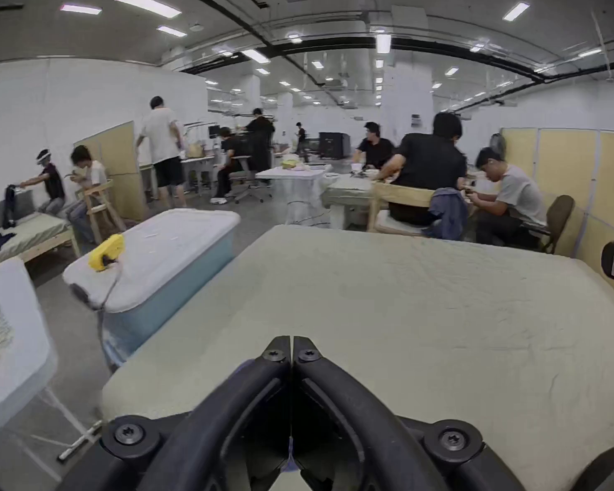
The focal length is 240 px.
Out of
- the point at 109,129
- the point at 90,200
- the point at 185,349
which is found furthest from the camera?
the point at 109,129

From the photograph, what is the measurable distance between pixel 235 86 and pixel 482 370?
8.316m

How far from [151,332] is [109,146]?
3250 mm

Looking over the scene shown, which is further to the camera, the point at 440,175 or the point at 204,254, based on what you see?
the point at 440,175

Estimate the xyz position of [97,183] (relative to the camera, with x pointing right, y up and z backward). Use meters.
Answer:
(-2.417, 0.688, -1.941)

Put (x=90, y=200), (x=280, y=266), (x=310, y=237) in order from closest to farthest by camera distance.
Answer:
1. (x=280, y=266)
2. (x=310, y=237)
3. (x=90, y=200)

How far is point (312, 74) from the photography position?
20.403ft

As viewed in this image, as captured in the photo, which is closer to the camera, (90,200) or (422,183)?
(422,183)

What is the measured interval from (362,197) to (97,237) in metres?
2.860

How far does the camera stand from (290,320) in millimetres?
608

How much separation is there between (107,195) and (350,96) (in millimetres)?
6937

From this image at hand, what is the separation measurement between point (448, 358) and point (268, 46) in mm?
6997

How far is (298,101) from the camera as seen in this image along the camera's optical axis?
22.117 ft

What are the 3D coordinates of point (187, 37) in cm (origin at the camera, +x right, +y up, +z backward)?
(-350.3, 619.0, -456.1)

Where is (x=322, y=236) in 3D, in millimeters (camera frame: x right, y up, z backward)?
(75, 40, -1107)

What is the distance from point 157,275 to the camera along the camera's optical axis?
20.12 inches

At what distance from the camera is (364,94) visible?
6179 mm

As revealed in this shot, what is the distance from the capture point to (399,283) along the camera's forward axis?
0.757 m

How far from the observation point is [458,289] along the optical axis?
70.2 cm

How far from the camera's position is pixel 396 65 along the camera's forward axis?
4.826 metres

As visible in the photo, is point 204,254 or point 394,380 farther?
point 204,254

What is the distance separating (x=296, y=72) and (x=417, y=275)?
25.671ft

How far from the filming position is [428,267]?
0.845m
